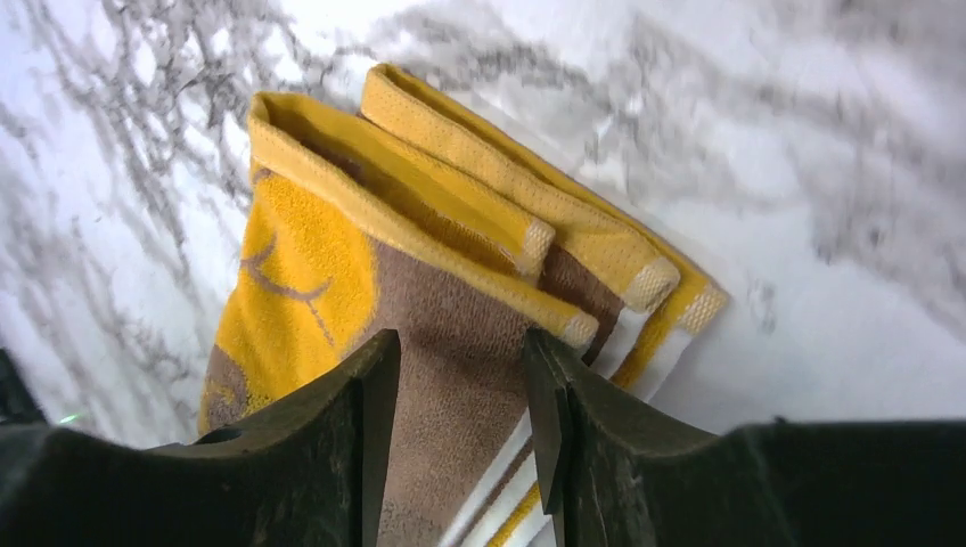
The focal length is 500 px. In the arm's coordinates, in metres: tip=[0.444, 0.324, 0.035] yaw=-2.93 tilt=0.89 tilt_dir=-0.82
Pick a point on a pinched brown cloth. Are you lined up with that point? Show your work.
Pinched brown cloth: at (420, 239)
Where the gripper would land if it went straight down: (464, 337)
Offset right in the image ≈ -0.010 m
Offset up in the image ≈ 0.029 m
Image right, in the arm's axes = (cos(yaw), sin(yaw)) = (cos(-2.93), sin(-2.93)) = (-0.978, -0.210)
Image up, in the arm's axes = (-sin(yaw), cos(yaw)) = (0.210, -0.978)
Move = offset right · image right + offset up · image up = -0.010 · (-0.978, -0.210) + 0.029 · (0.210, -0.978) = (0.016, -0.026) m
New position = tip + move = (0.444, 0.324) + (0.016, -0.026) = (0.460, 0.298) m
Distance to move = √(0.016² + (-0.026)²) = 0.031 m
Lined up (within 0.02 m)? 0.031 ≥ 0.02, so no
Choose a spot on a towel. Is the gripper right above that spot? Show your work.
Towel: at (403, 105)
Where the gripper would land if it went straight down: (464, 337)
Offset right in the image ≈ -0.025 m
Offset up in the image ≈ 0.070 m
Image right, in the arm's axes = (cos(yaw), sin(yaw)) = (cos(-2.93), sin(-2.93)) = (-0.978, -0.210)
Image up, in the arm's axes = (-sin(yaw), cos(yaw)) = (0.210, -0.978)
Move = offset right · image right + offset up · image up = -0.025 · (-0.978, -0.210) + 0.070 · (0.210, -0.978) = (0.039, -0.063) m
New position = tip + move = (0.444, 0.324) + (0.039, -0.063) = (0.483, 0.261) m
Distance to move = √(0.039² + (-0.063)²) = 0.074 m
Lined up (within 0.02 m)? 0.074 ≥ 0.02, so no
